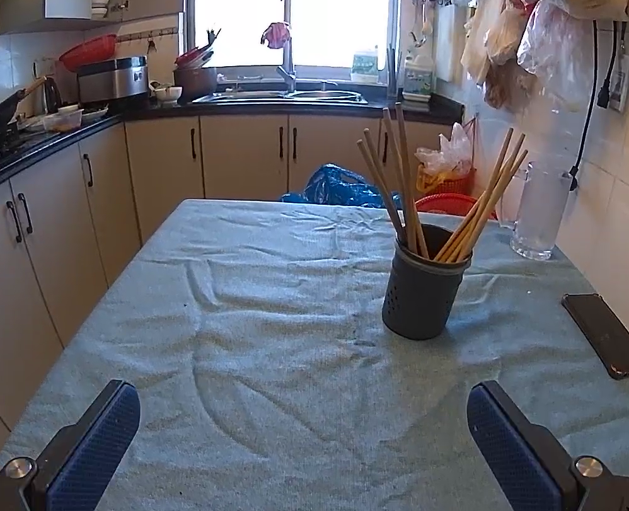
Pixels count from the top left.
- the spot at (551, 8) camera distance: 0.582 meters
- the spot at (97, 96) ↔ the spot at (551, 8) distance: 1.657 meters
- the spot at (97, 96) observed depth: 1.390 meters
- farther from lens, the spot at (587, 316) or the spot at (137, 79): The spot at (137, 79)
